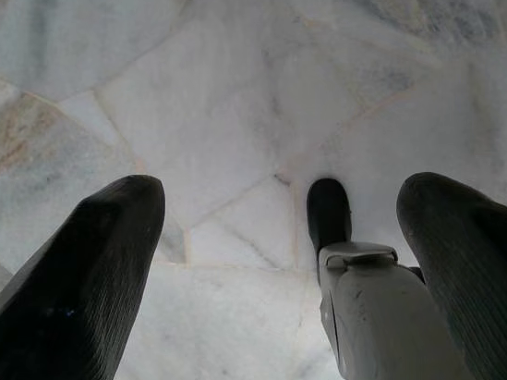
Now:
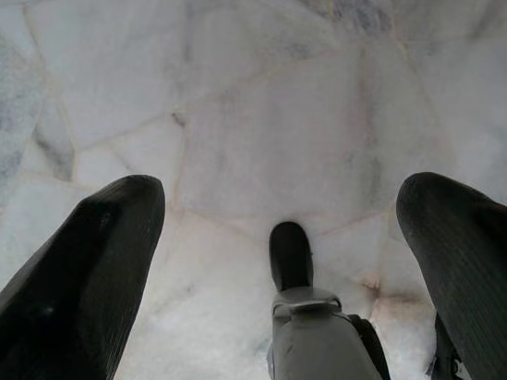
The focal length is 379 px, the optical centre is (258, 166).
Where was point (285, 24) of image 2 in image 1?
[376, 52]
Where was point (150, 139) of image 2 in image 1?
[257, 205]
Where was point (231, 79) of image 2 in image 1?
[328, 125]
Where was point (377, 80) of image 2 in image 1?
[492, 96]
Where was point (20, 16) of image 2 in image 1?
[93, 101]
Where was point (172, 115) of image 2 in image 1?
[274, 176]
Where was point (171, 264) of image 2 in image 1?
[307, 328]
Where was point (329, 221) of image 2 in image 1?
hidden
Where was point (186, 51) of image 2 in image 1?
[273, 104]
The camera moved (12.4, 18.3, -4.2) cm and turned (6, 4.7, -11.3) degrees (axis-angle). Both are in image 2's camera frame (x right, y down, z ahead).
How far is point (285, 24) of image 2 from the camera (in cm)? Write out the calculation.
Same point in image 1: (376, 52)
Lens distortion: small
Without the rotation = (376, 52) rotated by (-6, -4.7, 11.3) degrees = (356, 117)
Disparity in y = 117 − 24 = 93 px
Pixels from centre = 117 − 166 = -49 px
Depth = (focal length × move down − pixels from centre × move ahead) ÷ disparity = (379 × 18.3 − (-49) × (-4.2)) ÷ 93 = (6935.7 − 205.8) ÷ 93 = 6729.9 ÷ 93 = 72.4 cm
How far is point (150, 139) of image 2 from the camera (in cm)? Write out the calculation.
Same point in image 1: (257, 205)
Lens distortion: small
Without the rotation = (257, 205) rotated by (-6, -4.7, 11.3) degrees = (214, 242)
Disparity in y = 242 − 139 = 103 px
Pixels from centre = 242 − 166 = 76 px
Depth = (focal length × move down − pixels from centre × move ahead) ÷ disparity = (379 × 18.3 − 76 × (-4.2)) ÷ 103 = (6935.7 − (-319.2)) ÷ 103 = 7254.9 ÷ 103 = 70.4 cm
